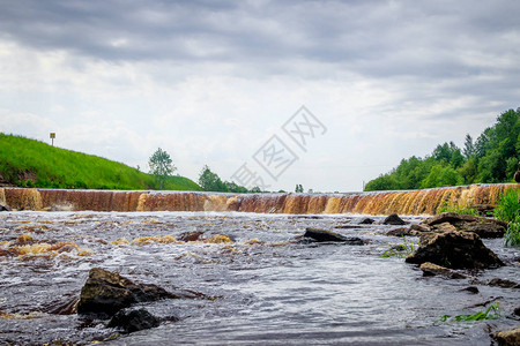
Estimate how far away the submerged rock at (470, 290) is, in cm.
606.2
